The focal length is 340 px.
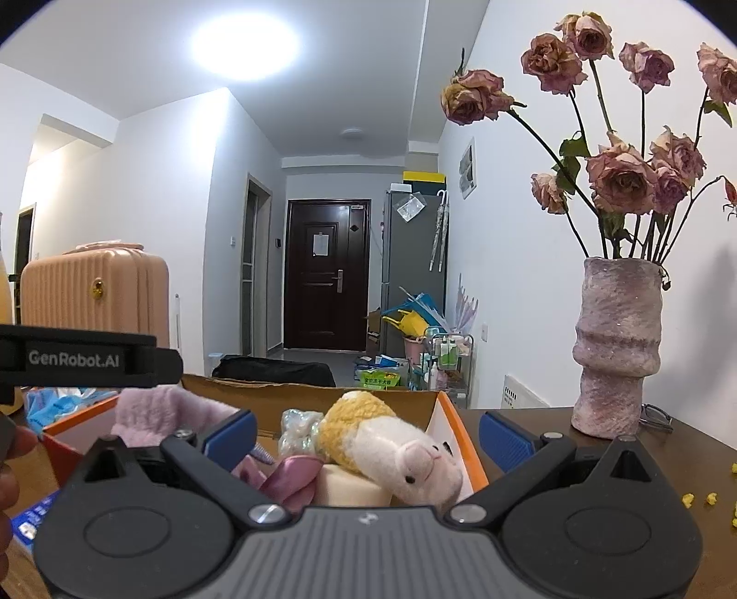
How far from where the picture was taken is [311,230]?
180.33 inches

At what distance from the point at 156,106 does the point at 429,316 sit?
3280 millimetres

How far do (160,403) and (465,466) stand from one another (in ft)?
0.638

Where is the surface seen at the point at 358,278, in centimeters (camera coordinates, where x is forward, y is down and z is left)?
(463.8, -73.3, 14.9)

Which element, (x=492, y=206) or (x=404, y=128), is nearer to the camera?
(x=492, y=206)

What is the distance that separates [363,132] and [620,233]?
3800mm

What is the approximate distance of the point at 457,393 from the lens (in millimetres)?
1980

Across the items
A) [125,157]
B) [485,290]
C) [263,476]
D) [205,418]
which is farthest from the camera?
[125,157]

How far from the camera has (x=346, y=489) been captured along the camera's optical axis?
0.728 ft

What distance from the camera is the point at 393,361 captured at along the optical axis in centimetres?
281.4

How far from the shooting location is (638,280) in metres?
0.326

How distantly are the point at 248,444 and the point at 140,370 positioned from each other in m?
0.047

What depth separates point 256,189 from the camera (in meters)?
3.478

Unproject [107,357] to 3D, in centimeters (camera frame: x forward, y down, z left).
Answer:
(8.9, 0.8, 8.7)

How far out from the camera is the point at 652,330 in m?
0.326

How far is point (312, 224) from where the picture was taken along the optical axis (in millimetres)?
4566

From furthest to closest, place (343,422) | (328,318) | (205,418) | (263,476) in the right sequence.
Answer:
(328,318) > (343,422) > (263,476) > (205,418)

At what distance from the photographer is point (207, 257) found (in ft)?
8.322

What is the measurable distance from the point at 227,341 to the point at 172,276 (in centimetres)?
83.9

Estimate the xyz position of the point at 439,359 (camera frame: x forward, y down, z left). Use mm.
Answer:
(1884, 146, -387)

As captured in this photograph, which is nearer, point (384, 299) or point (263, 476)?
point (263, 476)

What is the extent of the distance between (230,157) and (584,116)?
9.638ft

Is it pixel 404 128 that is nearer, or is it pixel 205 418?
pixel 205 418
